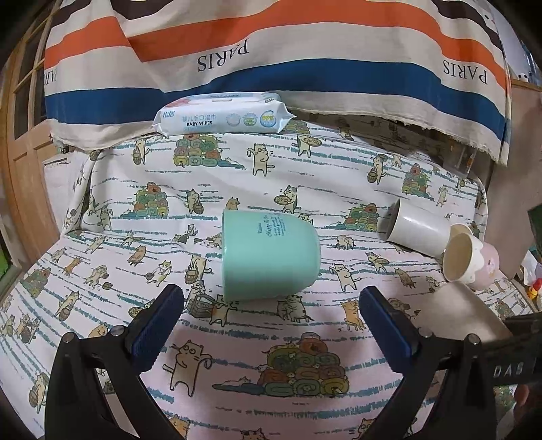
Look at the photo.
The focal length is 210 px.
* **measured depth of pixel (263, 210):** 35 cm
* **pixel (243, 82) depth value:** 32 cm
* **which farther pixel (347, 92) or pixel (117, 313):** pixel (347, 92)
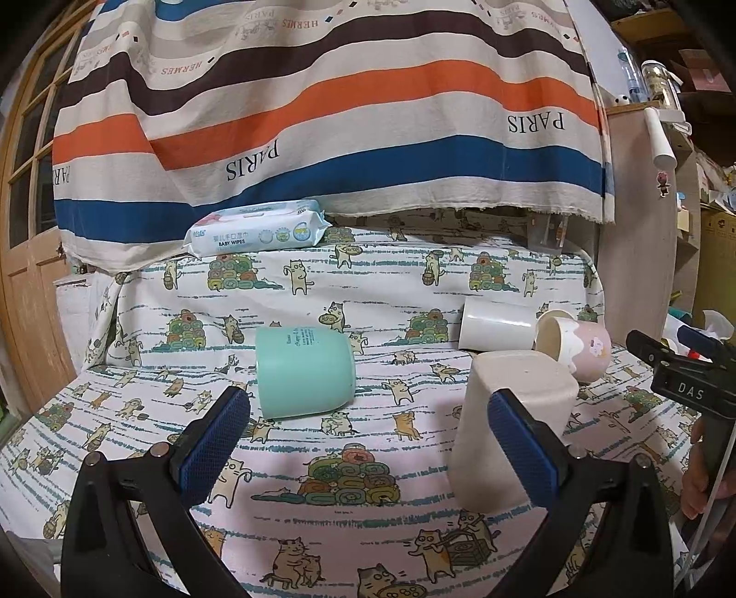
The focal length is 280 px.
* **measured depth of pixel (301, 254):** 38 cm
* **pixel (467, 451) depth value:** 16 cm
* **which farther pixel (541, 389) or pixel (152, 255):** pixel (152, 255)
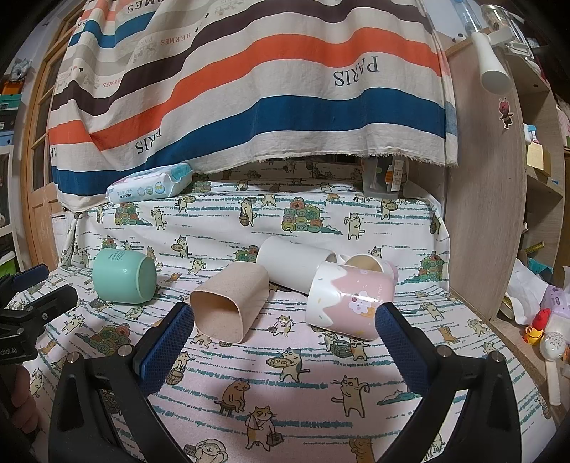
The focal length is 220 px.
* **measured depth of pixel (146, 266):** 29 cm
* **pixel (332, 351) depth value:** 22 cm
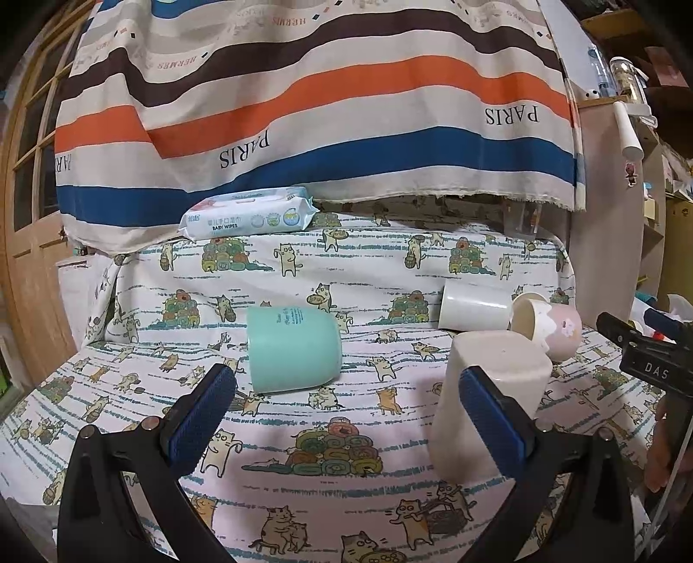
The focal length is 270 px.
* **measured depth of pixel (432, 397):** 26 cm
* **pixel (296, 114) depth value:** 38 cm
